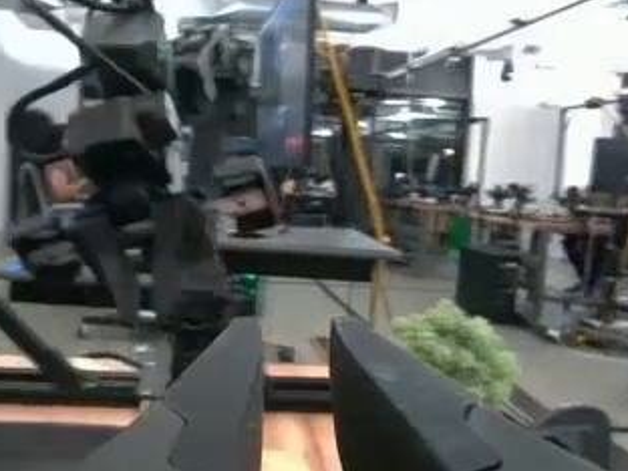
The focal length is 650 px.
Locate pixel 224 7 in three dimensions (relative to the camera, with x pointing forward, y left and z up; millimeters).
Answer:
(5036, 714, 1796)

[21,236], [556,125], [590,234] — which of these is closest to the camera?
[21,236]

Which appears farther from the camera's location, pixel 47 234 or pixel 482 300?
pixel 482 300

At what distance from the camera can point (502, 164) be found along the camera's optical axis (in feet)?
18.266

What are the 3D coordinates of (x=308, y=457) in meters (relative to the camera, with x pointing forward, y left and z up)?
(0.650, 0.007, -0.221)

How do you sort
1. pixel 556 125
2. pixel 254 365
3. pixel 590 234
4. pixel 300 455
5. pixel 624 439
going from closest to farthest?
1. pixel 254 365
2. pixel 300 455
3. pixel 624 439
4. pixel 590 234
5. pixel 556 125

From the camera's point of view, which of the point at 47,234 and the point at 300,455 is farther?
the point at 300,455

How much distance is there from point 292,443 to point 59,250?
0.339m

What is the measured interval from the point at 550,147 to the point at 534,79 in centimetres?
60.3

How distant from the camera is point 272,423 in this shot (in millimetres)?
725

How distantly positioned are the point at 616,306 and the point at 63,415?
14.226ft

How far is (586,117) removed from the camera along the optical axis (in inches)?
210.51

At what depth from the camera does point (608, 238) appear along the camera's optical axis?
4.378m

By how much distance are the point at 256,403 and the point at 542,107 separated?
587.5cm

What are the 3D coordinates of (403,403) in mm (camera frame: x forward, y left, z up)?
(75, -10, -19)

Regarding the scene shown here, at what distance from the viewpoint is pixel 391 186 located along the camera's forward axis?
5.646 metres

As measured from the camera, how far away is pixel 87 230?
0.452m

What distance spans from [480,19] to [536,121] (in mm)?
979

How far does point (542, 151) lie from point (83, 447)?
5.386m

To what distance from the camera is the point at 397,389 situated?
0.078 metres

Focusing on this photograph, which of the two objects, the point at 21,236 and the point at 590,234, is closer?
the point at 21,236

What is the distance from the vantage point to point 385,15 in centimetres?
540.2

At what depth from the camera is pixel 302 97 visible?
1.158 meters
